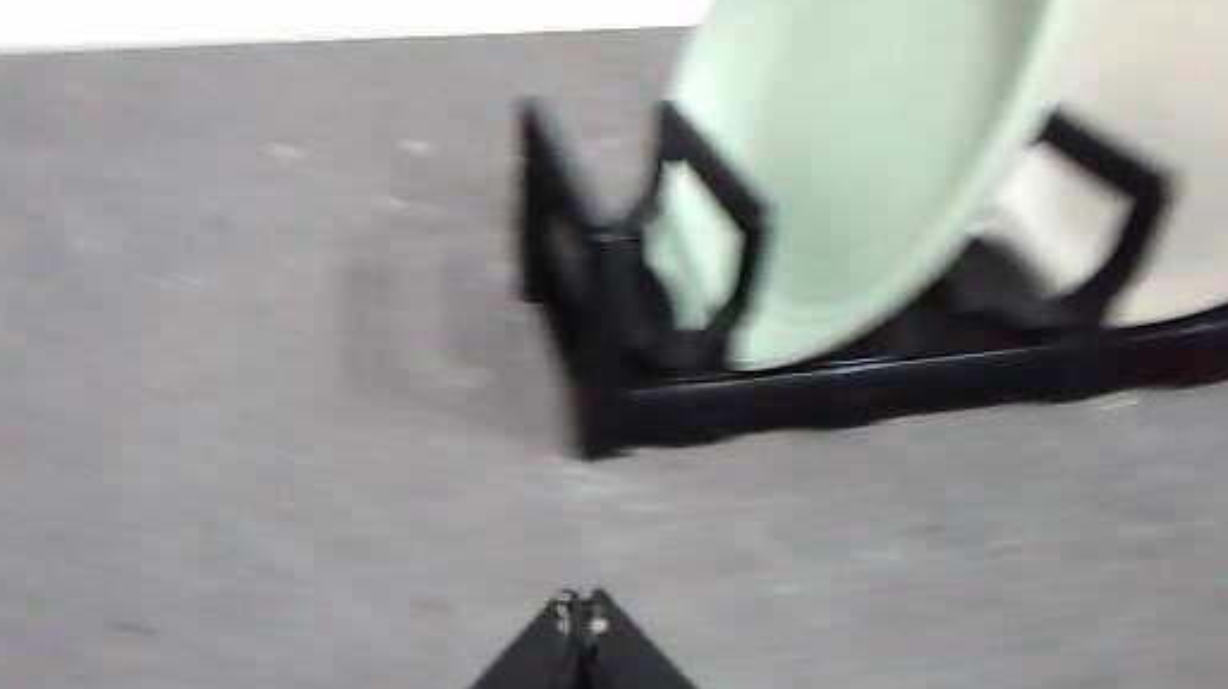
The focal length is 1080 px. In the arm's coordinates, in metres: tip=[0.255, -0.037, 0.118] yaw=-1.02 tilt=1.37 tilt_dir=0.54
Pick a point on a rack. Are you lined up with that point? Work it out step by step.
Rack: at (755, 383)
Going straight down, the gripper lands: below the picture
Gap right in the picture ≈ 0.061 m
Gap up in the picture ≈ 0.201 m
Picture right, in the arm's axes = (cos(yaw), sin(yaw)) = (cos(-1.02), sin(-1.02)) = (0.523, -0.852)
Picture up, in the arm's axes = (-sin(yaw), cos(yaw)) = (0.852, 0.523)
Move = gap right × picture right + gap up × picture up = 0.061 × (0.523, -0.852) + 0.201 × (0.852, 0.523) = (0.203, 0.053) m
Goal = tip + move = (0.255, -0.037) + (0.203, 0.053) = (0.458, 0.016) m
Length of the move = √(0.203² + 0.053²) = 0.210 m
Lined up (within 0.02 m)? 0.210 ≥ 0.02, so no
